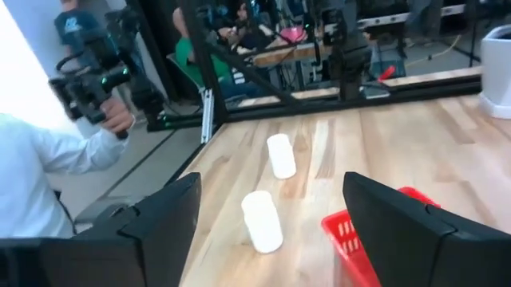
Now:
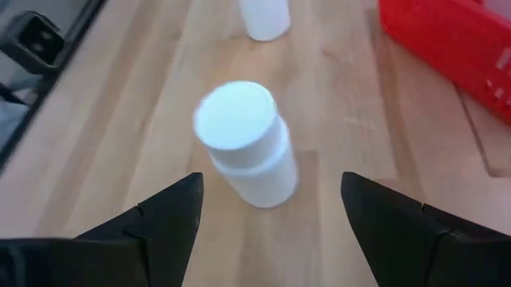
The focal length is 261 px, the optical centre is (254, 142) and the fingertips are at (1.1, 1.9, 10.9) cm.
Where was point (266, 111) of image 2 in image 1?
out of view
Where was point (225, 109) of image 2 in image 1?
out of view
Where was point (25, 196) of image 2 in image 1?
out of view
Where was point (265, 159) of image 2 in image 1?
out of view
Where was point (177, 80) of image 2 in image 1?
[198, 271]
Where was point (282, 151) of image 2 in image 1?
out of view
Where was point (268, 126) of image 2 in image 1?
out of view
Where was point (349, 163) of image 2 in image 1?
out of view
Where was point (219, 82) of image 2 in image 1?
[226, 281]
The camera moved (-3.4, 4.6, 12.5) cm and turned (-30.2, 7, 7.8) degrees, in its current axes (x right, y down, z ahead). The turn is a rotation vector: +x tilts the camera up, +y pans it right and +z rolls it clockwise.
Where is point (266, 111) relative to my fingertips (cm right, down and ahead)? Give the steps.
Same point in image 1: out of view, so can't triangulate
Depth ~ 10.5 cm
Right of the camera = (x - centre x) * depth / focal length = (266 - 254) * 10.5 / 261 = 0.5 cm
Down from the camera = (y - centre y) * depth / focal length = (111 - 142) * 10.5 / 261 = -1.2 cm
Offset = (right, down, depth) - fingertips = (0.5, -1.2, 10.5) - (1.1, 1.9, 10.9) = (-0.6, -3.1, -0.4) cm
Between the fingers? no
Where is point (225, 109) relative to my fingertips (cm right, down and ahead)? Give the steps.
Same point in image 1: out of view, so can't triangulate
Depth ~ 11.0 cm
Right of the camera = (x - centre x) * depth / focal length = (225 - 254) * 11.0 / 261 = -1.2 cm
Down from the camera = (y - centre y) * depth / focal length = (109 - 142) * 11.0 / 261 = -1.4 cm
Offset = (right, down, depth) - fingertips = (-1.2, -1.4, 11.0) - (1.1, 1.9, 10.9) = (-2.3, -3.3, 0.1) cm
Between the fingers? no
